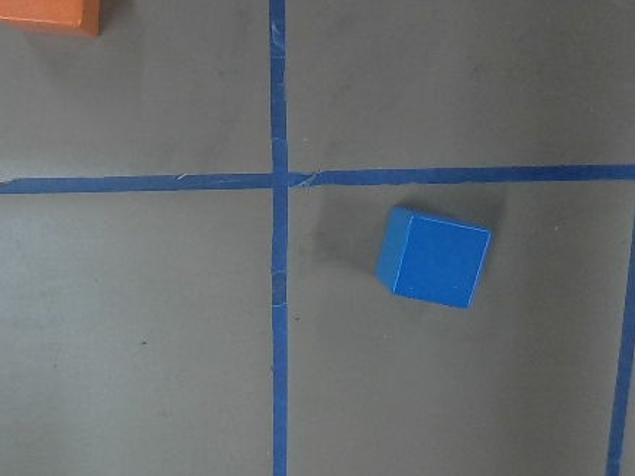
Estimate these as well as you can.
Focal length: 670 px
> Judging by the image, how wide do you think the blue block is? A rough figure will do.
6 cm
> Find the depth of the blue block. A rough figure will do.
40 cm
